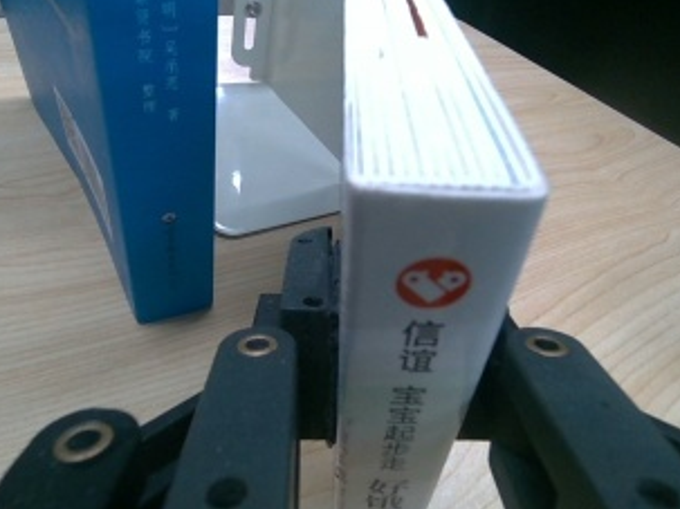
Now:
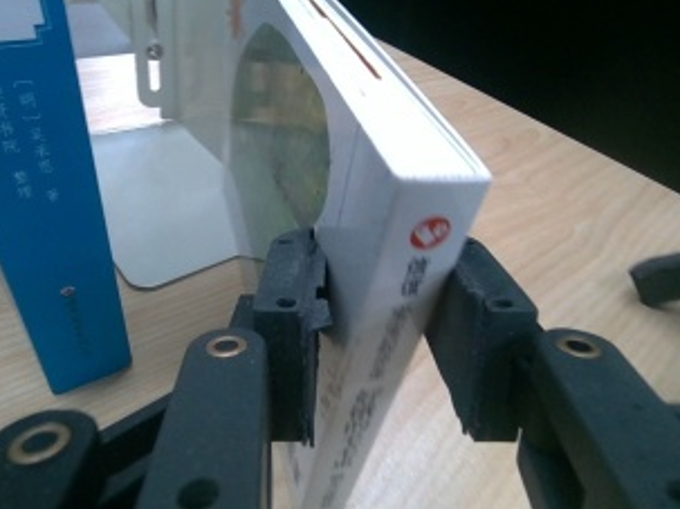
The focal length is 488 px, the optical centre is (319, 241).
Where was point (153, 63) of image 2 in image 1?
[250, 21]
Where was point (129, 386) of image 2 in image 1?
[208, 326]
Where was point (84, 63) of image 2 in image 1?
hidden
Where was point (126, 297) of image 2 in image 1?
[215, 237]
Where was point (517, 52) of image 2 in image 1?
[609, 53]
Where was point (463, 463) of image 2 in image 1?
hidden
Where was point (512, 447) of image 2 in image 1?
hidden
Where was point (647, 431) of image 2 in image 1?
on the gripper
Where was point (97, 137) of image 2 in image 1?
hidden
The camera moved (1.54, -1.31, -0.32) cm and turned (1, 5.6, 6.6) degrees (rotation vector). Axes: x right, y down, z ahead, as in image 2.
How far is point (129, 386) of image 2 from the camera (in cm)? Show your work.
Match in image 1: (208, 326)
Lens distortion: small
Without the rotation = (208, 326) rotated by (-1, -5.6, -6.6) degrees = (168, 353)
Disparity in x = 168 - 129 = 39 px
Pixels from centre = 168 - 319 = -151 px
Depth = (focal length * move right - pixels from centre * move ahead) / disparity = (488 * 1.54 - (-151) * (-0.32)) / 39 = (751.52 - 48.32) / 39 = 703.2 / 39 = 18.0 cm
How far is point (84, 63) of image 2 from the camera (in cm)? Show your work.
Match in image 1: hidden, so can't triangulate
Depth ~ 36.8 cm
